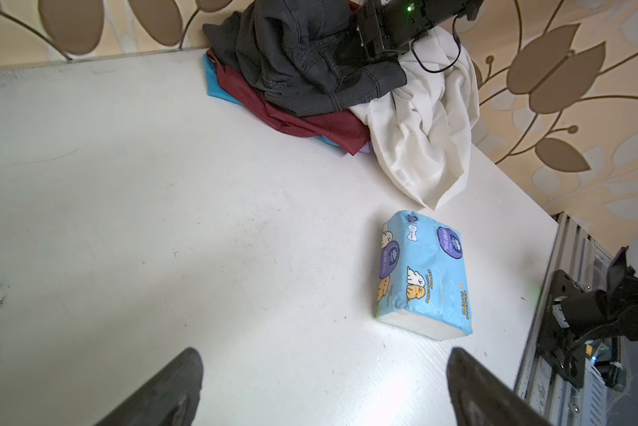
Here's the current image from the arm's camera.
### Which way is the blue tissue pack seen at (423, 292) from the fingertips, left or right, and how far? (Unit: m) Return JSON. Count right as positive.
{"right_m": 0.112}

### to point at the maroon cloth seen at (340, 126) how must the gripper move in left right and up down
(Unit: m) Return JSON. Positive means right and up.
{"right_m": 0.030, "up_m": 0.029}

